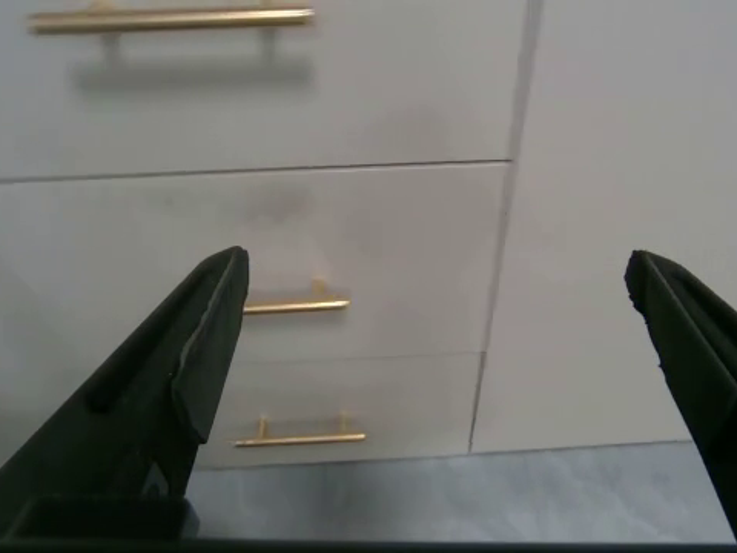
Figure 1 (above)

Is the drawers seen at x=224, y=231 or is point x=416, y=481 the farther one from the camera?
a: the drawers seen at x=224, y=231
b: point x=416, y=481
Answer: b
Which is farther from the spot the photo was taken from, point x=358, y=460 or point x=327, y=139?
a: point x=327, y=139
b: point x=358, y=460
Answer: b
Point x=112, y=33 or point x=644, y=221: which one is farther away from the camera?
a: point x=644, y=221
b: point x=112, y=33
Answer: a
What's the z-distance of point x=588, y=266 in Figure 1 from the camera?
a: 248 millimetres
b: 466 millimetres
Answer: b
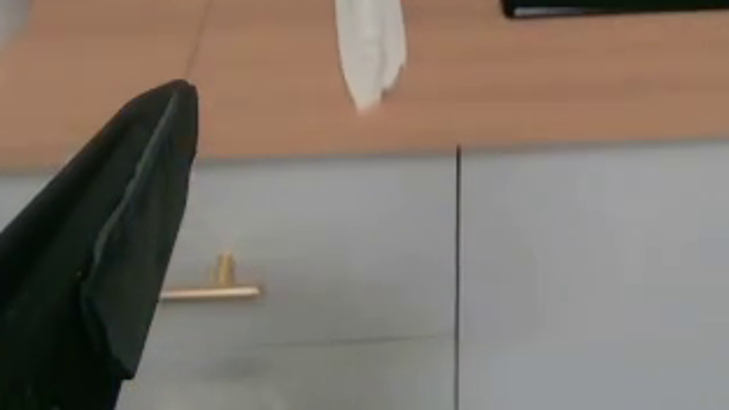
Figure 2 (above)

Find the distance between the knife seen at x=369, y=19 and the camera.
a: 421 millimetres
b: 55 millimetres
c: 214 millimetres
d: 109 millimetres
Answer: a
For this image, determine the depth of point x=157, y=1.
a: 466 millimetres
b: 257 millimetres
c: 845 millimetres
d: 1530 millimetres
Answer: a
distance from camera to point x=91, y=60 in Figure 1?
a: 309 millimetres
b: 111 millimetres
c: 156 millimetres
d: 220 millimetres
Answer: a
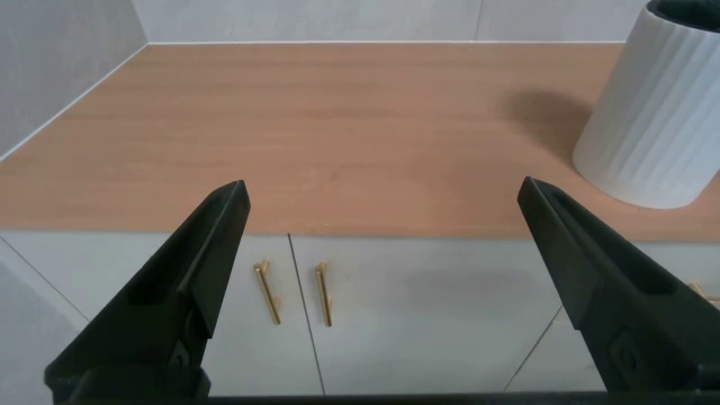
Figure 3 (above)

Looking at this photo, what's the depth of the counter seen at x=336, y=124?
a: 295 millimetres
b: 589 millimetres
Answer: b
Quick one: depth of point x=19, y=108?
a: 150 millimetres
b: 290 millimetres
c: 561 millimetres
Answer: c
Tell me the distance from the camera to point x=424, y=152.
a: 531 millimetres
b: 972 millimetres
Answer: a
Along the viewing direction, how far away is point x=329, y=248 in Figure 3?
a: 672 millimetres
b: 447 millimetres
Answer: b
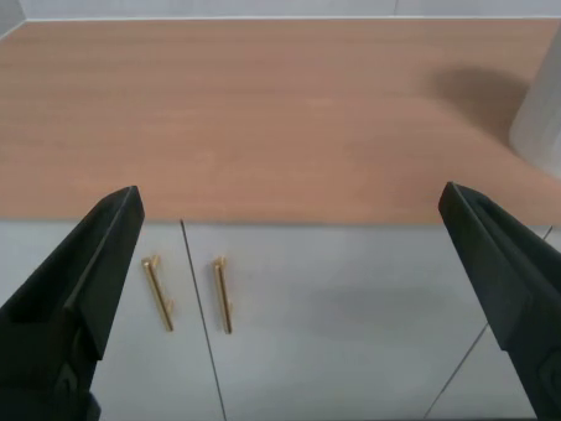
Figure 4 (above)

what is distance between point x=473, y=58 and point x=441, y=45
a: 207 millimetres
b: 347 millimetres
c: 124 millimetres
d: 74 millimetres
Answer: d
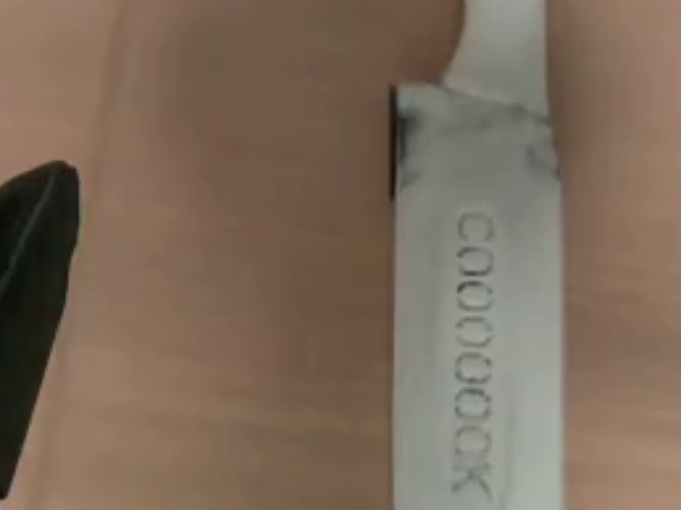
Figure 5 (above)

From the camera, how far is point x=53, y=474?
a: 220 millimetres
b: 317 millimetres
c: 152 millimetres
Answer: a
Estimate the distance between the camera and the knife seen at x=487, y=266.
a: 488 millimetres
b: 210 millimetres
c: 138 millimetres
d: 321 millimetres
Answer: b
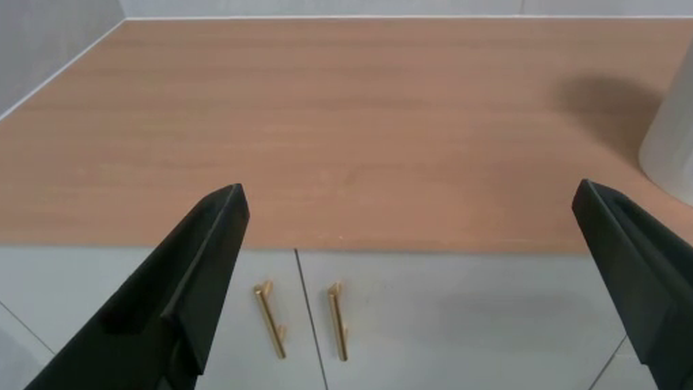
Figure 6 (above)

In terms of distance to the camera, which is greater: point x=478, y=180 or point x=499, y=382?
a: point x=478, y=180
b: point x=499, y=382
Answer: b
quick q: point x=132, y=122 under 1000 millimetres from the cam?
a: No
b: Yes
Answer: b
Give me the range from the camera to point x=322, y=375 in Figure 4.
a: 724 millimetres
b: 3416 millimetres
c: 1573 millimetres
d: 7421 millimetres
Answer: a
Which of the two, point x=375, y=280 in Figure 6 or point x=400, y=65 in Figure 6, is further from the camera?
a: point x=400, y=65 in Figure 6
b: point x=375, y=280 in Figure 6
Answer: a
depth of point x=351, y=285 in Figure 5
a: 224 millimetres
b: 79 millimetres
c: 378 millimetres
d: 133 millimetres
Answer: a
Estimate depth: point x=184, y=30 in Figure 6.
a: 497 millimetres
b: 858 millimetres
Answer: b
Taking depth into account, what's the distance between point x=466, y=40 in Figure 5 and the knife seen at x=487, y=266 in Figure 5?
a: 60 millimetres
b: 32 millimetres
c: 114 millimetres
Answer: a
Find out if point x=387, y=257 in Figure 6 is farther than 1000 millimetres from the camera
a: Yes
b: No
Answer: b
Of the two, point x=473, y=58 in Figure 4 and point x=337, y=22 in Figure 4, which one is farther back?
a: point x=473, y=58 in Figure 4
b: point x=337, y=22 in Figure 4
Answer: b
